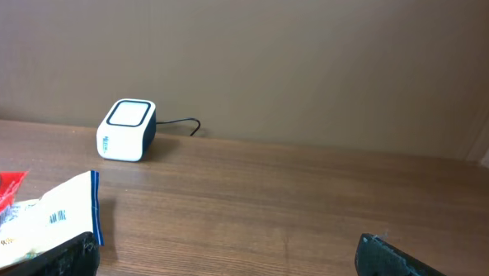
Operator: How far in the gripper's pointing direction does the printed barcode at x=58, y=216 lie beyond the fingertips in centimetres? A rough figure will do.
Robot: 17
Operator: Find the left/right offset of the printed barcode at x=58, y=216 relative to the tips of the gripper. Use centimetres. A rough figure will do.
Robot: left by 19
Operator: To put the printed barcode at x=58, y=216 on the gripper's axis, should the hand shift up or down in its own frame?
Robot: down
